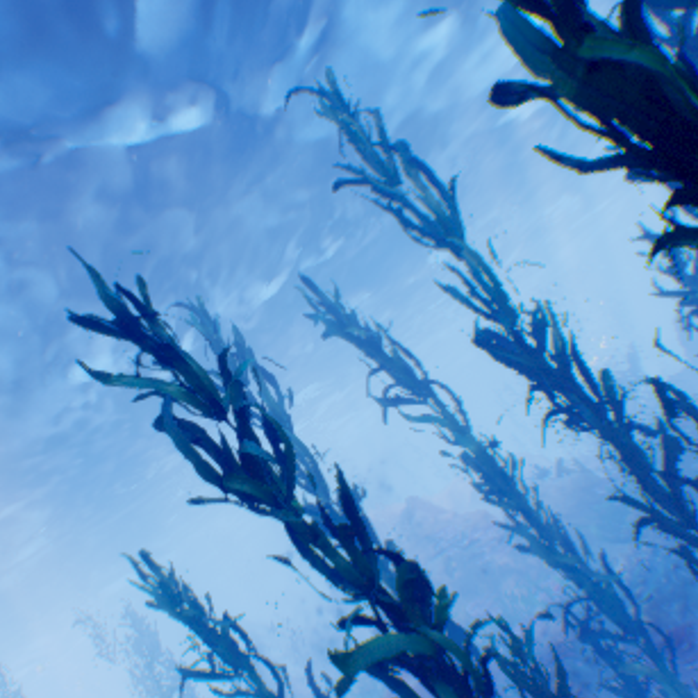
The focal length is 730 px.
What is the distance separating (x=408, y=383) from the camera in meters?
9.93

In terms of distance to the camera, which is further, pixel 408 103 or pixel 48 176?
pixel 408 103

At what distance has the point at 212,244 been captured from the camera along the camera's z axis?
18.5 meters

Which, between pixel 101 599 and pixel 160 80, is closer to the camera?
pixel 160 80

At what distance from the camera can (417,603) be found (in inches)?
162

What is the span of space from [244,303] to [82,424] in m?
6.44

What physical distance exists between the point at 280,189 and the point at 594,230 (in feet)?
167

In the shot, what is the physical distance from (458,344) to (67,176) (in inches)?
2223

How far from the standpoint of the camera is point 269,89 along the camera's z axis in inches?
589

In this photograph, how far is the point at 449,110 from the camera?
2230 centimetres

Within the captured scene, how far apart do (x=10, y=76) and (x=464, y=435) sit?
26.3 ft

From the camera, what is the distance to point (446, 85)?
68.2ft

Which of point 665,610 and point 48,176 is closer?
point 48,176

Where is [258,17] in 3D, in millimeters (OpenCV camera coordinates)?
(-1675, -5692, 12990)

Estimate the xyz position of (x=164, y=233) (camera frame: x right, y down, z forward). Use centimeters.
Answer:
(-429, -261, 1643)

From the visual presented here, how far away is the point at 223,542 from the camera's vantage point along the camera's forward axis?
74338 mm

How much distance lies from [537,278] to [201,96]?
55443 millimetres

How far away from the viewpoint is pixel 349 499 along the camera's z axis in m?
4.16

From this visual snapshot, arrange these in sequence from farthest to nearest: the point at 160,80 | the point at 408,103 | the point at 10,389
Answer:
1. the point at 408,103
2. the point at 10,389
3. the point at 160,80

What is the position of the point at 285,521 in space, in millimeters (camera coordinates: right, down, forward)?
(-419, 1092, 4475)

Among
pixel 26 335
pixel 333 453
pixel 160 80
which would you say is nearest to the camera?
pixel 160 80

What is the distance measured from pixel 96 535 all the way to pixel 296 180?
2400 centimetres

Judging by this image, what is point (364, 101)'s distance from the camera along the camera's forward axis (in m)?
18.2
